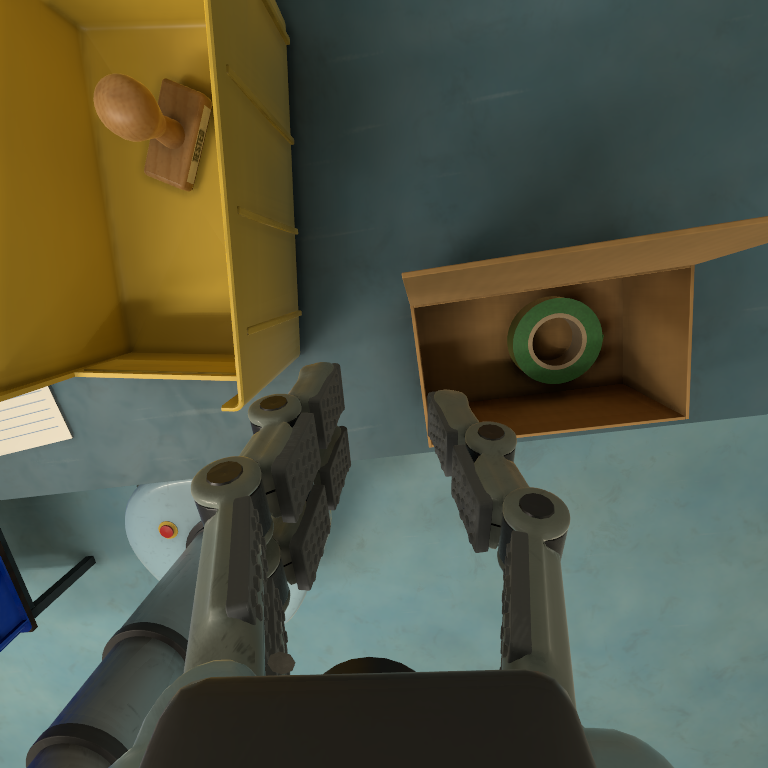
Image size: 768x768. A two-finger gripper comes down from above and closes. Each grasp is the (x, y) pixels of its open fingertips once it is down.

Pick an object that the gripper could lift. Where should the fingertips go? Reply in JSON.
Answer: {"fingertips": [[88, 96], [205, 141]]}

